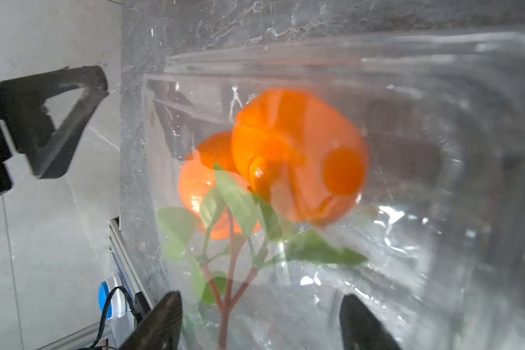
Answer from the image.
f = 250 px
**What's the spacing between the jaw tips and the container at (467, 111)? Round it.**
Approx. 0.11 meters

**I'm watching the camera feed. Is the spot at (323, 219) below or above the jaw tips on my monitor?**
Above

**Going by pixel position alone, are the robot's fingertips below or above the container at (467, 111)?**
Below

